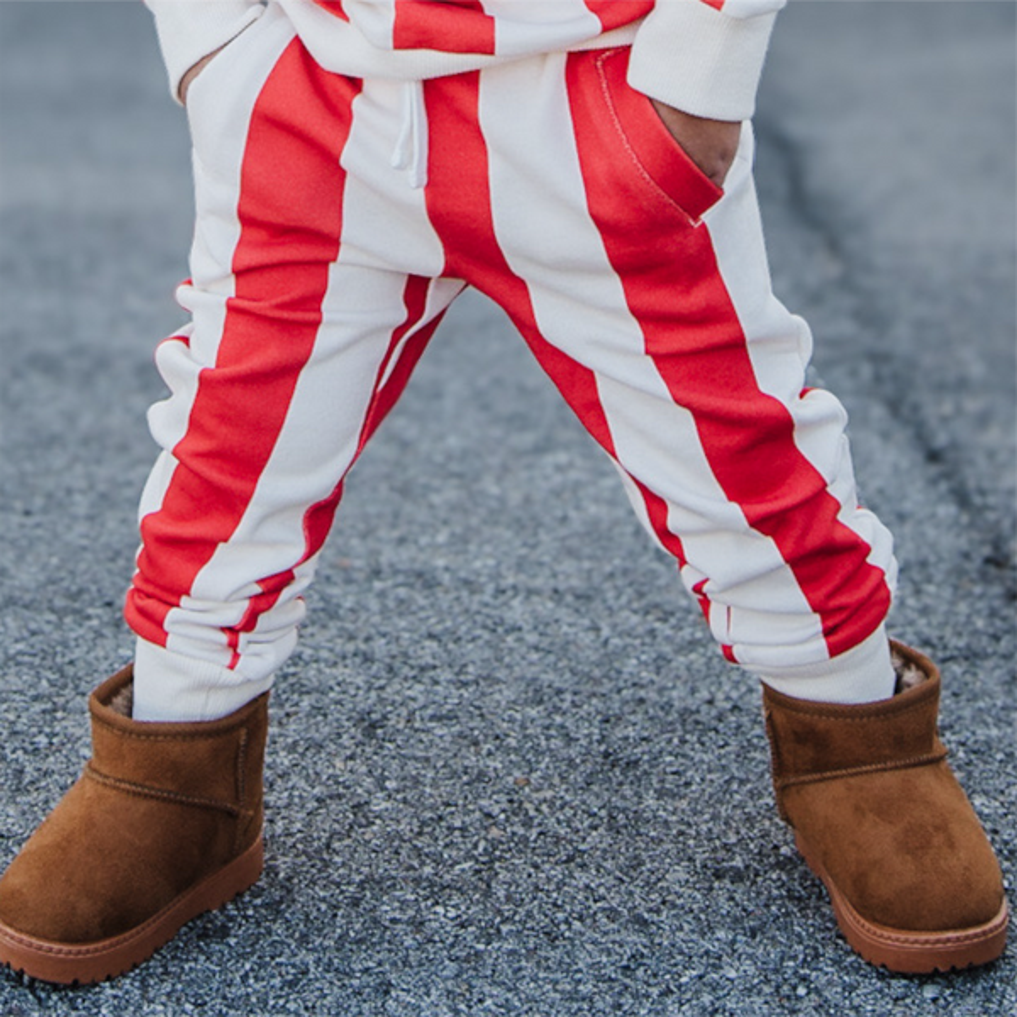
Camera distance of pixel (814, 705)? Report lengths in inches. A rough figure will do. 48
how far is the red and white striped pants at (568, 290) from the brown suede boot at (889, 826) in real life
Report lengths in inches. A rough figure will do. 12
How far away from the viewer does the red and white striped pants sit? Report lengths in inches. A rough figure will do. 44
